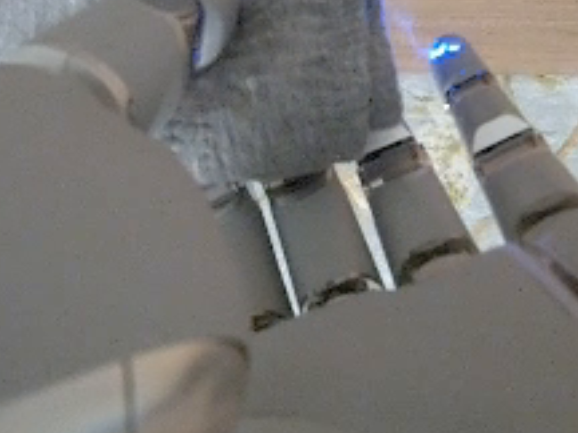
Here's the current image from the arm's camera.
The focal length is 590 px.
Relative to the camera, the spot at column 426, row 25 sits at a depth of 477 mm.
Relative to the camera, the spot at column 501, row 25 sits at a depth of 464 mm.
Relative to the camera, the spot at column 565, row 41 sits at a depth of 478 mm.
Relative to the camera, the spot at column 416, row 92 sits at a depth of 571 mm.
